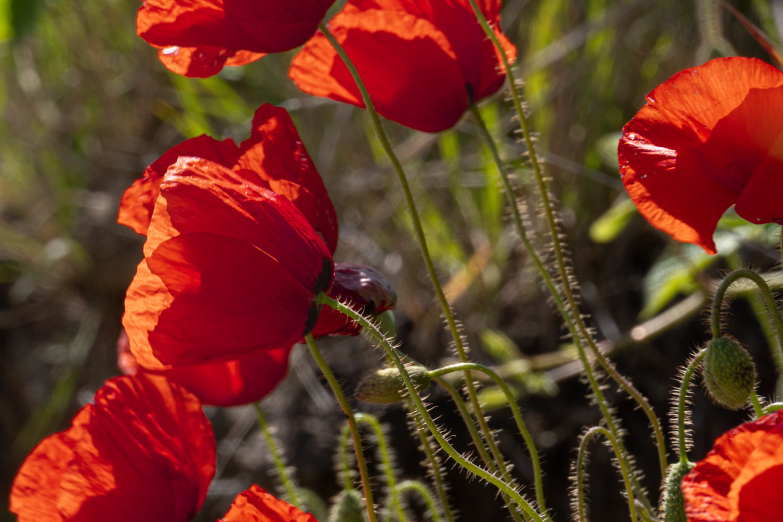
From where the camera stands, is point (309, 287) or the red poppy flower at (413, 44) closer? point (309, 287)
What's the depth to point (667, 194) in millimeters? 343 millimeters
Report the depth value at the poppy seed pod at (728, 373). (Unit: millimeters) 341 millimeters
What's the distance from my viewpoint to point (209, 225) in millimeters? 340 millimeters
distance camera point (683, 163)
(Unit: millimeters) 340 millimeters
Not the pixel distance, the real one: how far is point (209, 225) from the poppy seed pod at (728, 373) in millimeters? 126 millimeters
